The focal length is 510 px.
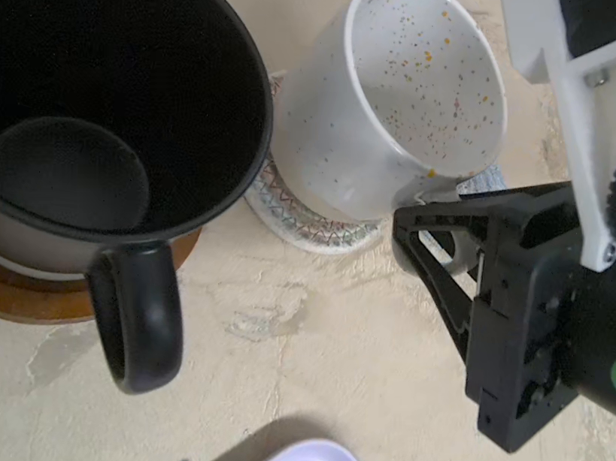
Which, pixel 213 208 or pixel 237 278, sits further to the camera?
pixel 237 278

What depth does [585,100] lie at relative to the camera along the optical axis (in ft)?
0.45

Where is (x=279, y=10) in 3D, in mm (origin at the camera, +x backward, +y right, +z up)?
(-326, -15, 129)

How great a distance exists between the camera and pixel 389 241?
12.65 inches

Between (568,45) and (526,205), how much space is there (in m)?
0.05

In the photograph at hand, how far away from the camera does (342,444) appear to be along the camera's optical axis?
273mm

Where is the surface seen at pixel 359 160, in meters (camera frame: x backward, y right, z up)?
(-0.207, 0.022, 0.027)

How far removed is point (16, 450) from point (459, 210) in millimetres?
182

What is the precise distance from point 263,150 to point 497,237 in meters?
0.08

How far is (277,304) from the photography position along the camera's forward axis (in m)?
0.28

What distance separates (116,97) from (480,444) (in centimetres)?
27.2

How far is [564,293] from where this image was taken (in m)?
0.14

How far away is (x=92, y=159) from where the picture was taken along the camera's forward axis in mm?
243

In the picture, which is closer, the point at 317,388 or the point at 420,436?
the point at 317,388

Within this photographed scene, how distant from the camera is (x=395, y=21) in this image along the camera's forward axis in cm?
23.7

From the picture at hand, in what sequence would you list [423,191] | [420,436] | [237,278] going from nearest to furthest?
[423,191], [237,278], [420,436]

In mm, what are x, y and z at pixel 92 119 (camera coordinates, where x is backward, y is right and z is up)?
(-244, -87, 45)

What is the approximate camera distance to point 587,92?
0.449 feet

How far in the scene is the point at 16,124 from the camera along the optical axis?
0.23m

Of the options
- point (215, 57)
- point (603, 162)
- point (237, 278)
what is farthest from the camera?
point (237, 278)

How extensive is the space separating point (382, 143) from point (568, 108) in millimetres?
73

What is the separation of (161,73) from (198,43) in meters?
0.03

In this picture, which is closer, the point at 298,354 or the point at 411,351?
the point at 298,354
